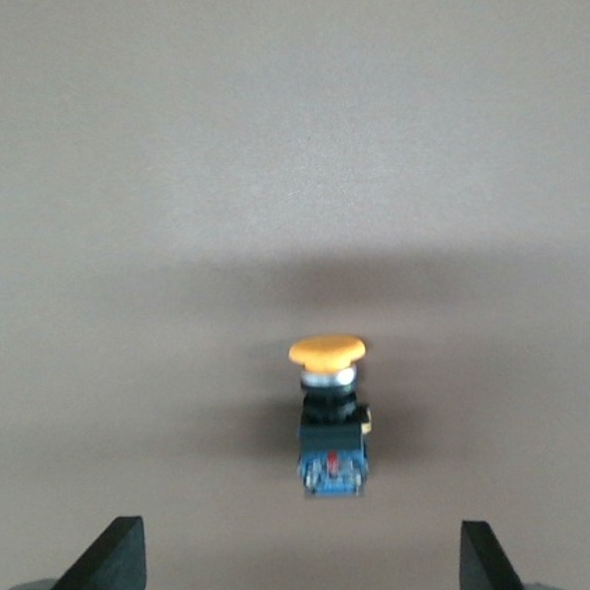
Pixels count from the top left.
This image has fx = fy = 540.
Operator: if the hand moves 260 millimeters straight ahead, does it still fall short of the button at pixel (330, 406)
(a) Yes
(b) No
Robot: (b) No
